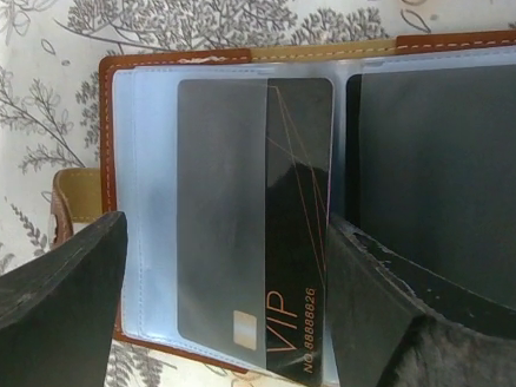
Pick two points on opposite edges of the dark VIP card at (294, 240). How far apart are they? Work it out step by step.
Real span ≈ 8.4 cm
Edges: (289, 378), (300, 79)
Apparent span = √((300 − 289)² + (378 − 79)²) = 299 px
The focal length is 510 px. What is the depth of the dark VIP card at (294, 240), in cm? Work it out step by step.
Distance = focal length × real span / apparent span = 510 × 8.4 / 299 = 14.3 cm
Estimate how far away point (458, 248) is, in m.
0.12
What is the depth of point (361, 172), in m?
0.14
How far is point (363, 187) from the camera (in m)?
0.14
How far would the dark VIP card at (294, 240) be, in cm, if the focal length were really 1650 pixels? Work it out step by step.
Distance = focal length × real span / apparent span = 1650 × 8.4 / 299 = 46.4 cm
